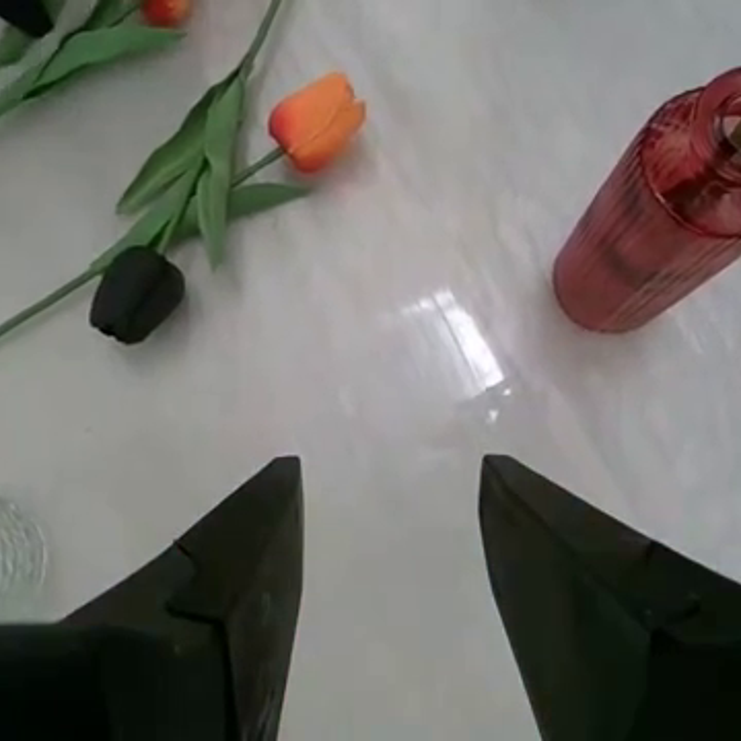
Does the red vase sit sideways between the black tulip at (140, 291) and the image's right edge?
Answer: Yes
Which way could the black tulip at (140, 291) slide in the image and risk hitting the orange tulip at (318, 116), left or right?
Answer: Right
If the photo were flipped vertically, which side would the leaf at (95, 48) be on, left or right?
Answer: Left
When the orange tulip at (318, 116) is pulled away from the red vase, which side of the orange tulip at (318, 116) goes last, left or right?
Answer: Right
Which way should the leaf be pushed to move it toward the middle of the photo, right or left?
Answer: Right
